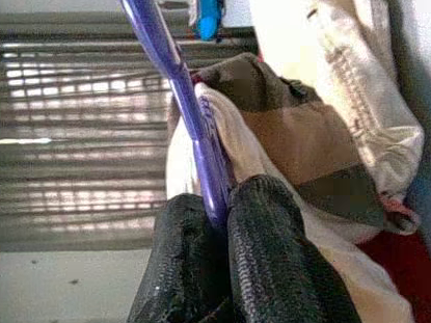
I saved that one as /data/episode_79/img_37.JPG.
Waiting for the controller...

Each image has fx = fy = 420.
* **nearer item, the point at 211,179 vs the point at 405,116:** The point at 211,179.
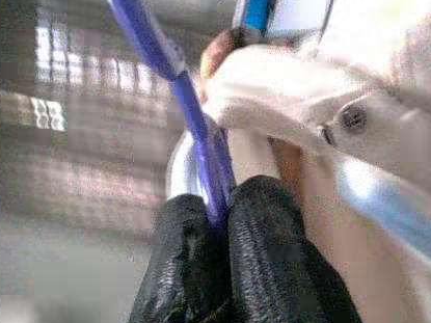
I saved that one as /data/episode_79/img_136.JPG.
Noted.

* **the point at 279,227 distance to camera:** 7 cm.
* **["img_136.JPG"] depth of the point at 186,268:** 7 cm.
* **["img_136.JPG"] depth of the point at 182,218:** 8 cm.
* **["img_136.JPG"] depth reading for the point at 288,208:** 8 cm.
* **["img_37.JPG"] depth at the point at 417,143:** 27 cm.
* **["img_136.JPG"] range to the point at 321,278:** 6 cm.
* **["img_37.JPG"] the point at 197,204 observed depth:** 9 cm.
